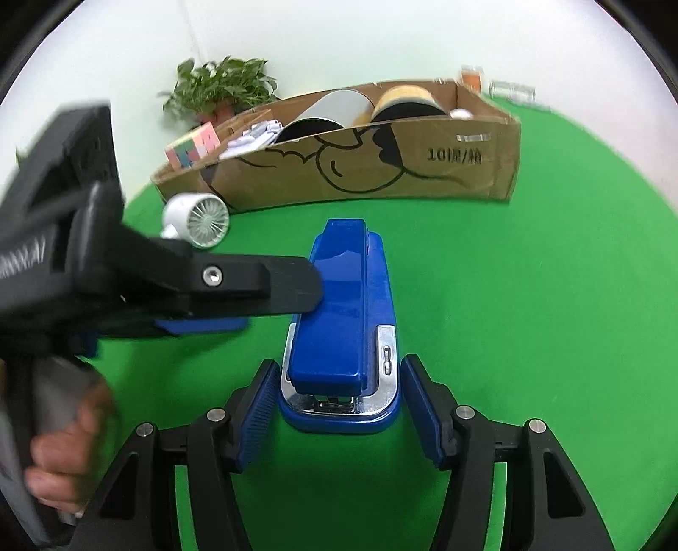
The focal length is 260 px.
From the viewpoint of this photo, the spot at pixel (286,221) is 24 centimetres away.
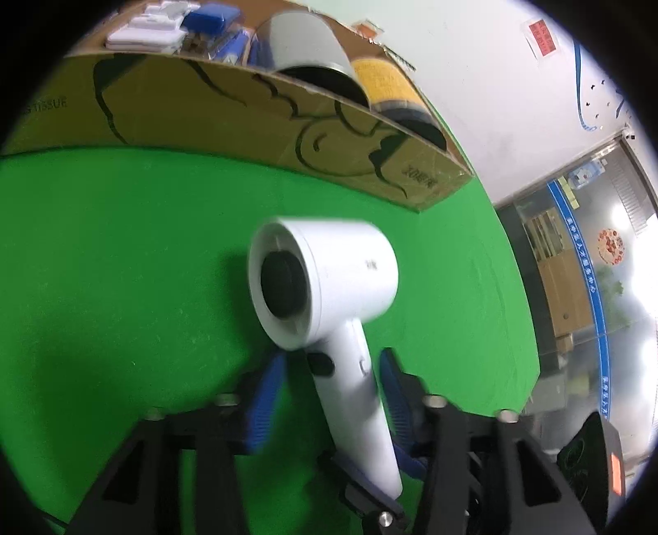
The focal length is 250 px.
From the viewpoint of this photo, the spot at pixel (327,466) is 11 centimetres away.
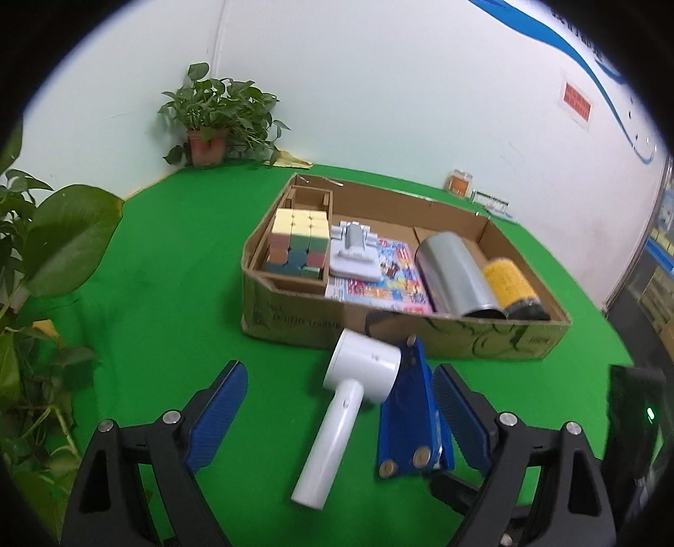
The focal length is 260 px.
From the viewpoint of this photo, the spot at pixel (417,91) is 72 centimetres away.
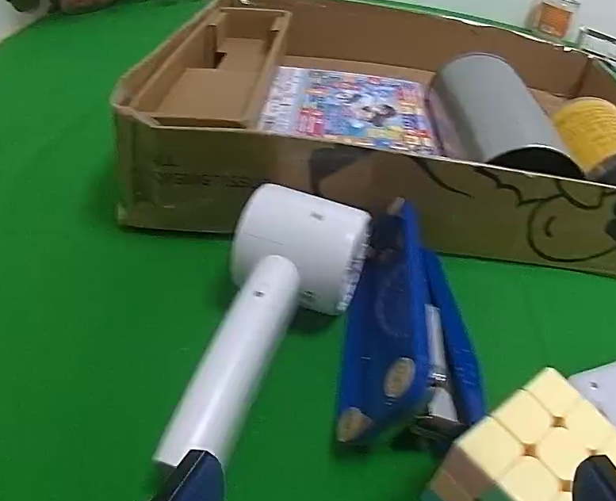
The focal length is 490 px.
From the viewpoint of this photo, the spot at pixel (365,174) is 26 centimetres away.
